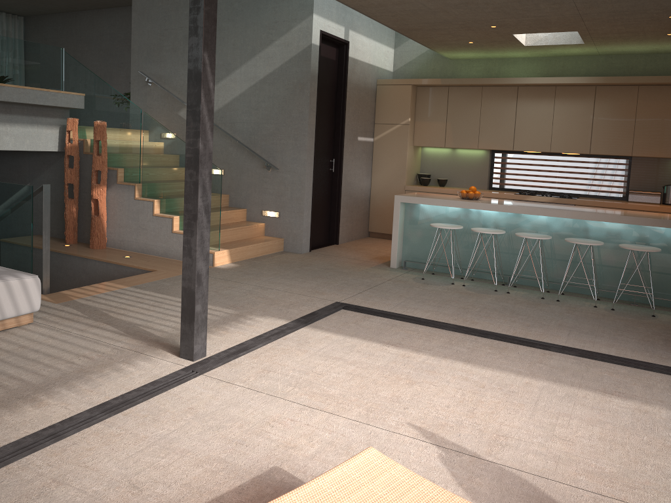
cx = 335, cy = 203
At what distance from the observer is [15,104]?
7.07 meters

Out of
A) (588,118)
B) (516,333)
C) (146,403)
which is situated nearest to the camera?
(146,403)

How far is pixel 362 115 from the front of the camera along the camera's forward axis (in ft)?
29.4

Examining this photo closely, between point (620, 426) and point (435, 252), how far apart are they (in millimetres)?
3619

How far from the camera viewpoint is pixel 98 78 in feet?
24.8

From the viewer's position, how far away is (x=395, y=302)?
5.50 meters

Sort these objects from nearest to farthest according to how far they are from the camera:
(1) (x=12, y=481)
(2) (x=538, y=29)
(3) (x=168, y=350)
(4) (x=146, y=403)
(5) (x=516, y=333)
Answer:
(1) (x=12, y=481) → (4) (x=146, y=403) → (3) (x=168, y=350) → (5) (x=516, y=333) → (2) (x=538, y=29)

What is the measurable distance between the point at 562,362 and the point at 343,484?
2.68 meters

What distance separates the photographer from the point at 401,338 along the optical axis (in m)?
4.51

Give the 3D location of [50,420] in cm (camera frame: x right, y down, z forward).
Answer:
(-143, 109, 290)

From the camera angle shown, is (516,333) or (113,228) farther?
(113,228)

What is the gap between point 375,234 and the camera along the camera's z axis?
31.3 feet

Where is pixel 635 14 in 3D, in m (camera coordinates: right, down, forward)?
(3.06, -1.93, 5.90)

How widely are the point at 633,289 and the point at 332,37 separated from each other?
4856mm

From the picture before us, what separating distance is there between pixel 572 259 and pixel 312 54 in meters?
4.04

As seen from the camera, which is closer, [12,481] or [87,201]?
[12,481]

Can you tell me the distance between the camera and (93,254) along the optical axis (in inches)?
276

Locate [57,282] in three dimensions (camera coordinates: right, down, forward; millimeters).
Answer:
(-3444, 990, 7187)

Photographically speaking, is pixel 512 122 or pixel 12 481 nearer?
pixel 12 481

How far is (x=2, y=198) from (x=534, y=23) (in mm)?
5737

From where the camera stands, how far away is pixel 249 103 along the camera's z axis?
804 centimetres

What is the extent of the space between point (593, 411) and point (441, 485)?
133 cm

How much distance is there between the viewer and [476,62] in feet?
30.0
